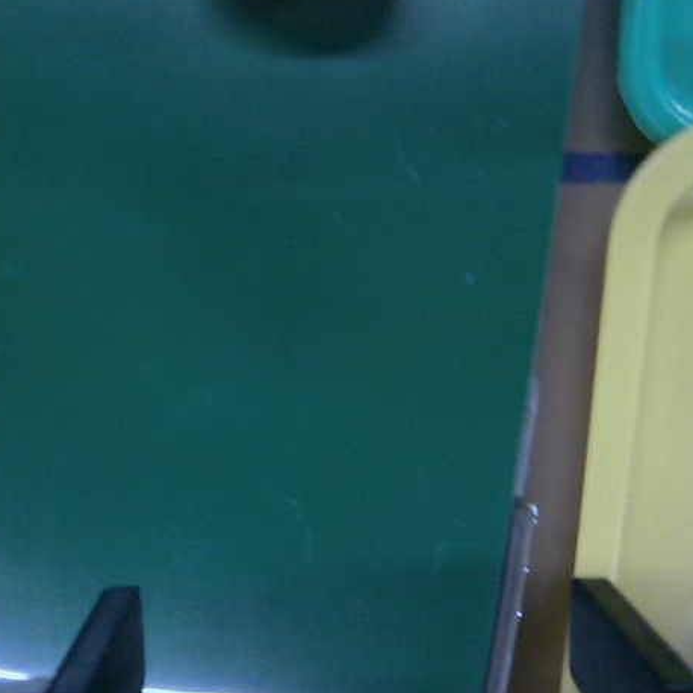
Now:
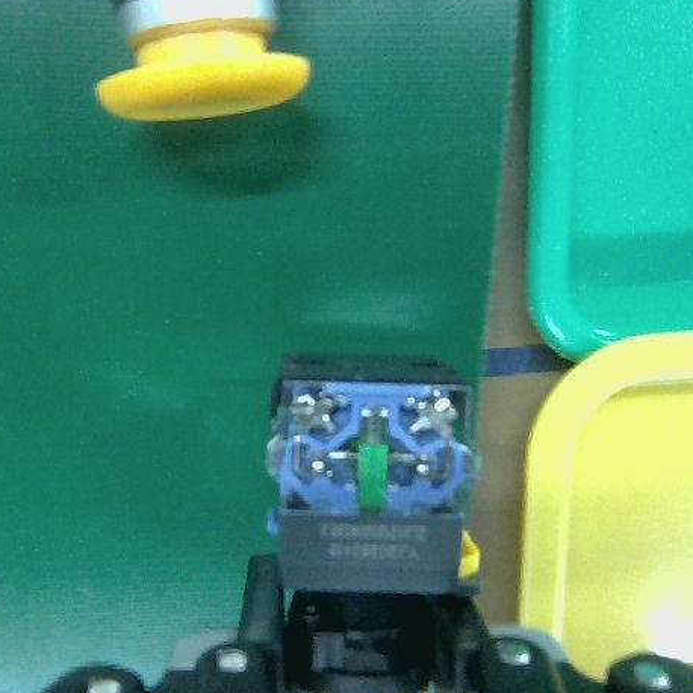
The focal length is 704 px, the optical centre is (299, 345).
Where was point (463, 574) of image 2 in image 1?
moved
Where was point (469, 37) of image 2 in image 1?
out of view
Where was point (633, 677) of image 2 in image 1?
on the gripper
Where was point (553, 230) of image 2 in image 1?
[653, 3]
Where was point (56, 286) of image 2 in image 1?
out of view
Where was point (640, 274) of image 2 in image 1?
out of view
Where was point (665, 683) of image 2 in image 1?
on the gripper
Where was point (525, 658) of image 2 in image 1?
on the gripper
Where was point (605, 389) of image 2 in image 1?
out of view
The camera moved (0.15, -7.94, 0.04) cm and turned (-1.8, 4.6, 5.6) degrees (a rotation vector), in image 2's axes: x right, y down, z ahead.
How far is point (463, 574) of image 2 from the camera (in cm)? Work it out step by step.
Same point in image 1: it moved, so can't triangulate
Depth by eye ≈ 12.7 cm
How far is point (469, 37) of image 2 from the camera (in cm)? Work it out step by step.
Same point in image 1: out of view, so can't triangulate
Depth by eye ≈ 14.4 cm
